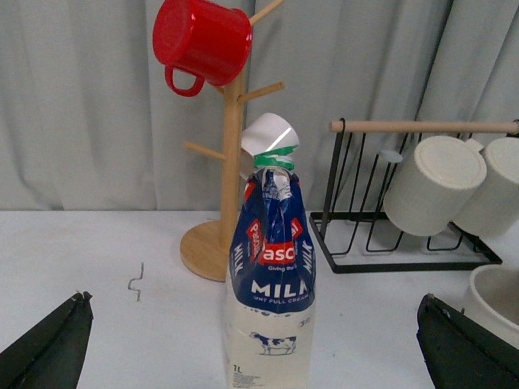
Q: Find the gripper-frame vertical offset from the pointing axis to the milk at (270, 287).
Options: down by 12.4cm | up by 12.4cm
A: down by 12.4cm
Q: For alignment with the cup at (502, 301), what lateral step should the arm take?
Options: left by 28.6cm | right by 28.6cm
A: right by 28.6cm
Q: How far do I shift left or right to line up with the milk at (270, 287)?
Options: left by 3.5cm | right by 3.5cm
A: right by 3.5cm
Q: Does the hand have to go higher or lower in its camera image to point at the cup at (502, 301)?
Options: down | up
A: down
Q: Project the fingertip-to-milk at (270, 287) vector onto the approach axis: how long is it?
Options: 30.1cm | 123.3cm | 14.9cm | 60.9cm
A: 14.9cm
